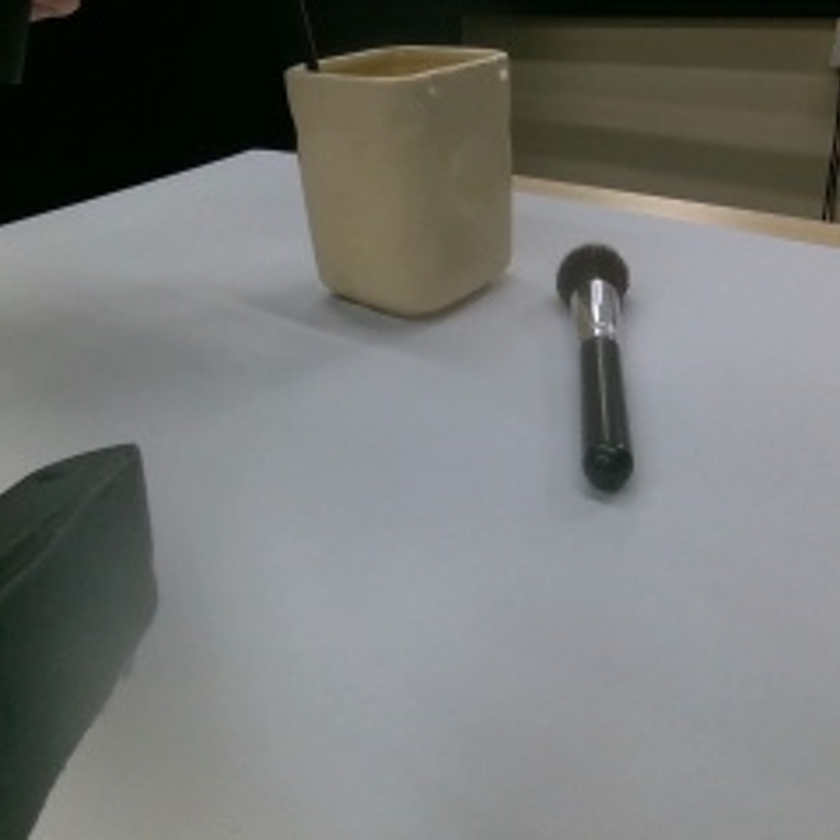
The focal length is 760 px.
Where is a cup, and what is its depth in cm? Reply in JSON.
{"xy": [404, 180], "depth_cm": 32.2}
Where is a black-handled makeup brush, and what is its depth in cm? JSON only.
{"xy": [603, 369], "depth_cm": 28.0}
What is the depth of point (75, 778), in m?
0.173
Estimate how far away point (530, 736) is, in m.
0.174
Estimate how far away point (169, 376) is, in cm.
33.3
